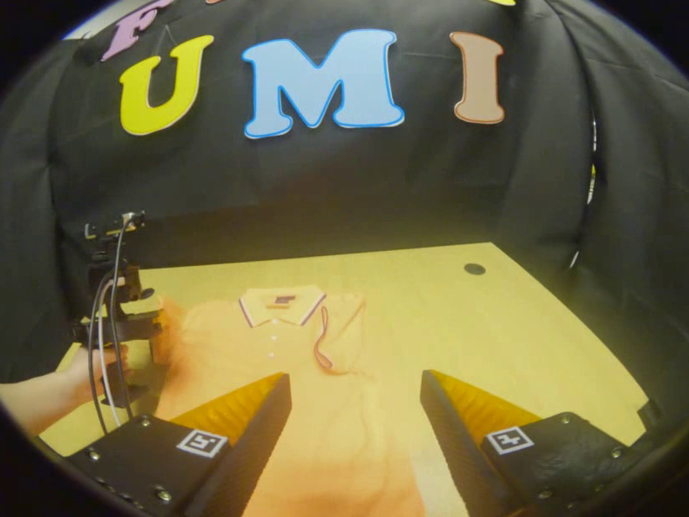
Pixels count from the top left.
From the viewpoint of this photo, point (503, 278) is 21.8in away.
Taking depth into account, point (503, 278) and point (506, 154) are 14.2in apart.
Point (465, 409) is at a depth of 3.7in.
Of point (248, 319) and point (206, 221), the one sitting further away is point (206, 221).
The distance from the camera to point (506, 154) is 21.8in.
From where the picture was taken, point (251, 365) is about 14.9in away.
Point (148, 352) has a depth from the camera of 15.0in.
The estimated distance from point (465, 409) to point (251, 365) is 14.5in.
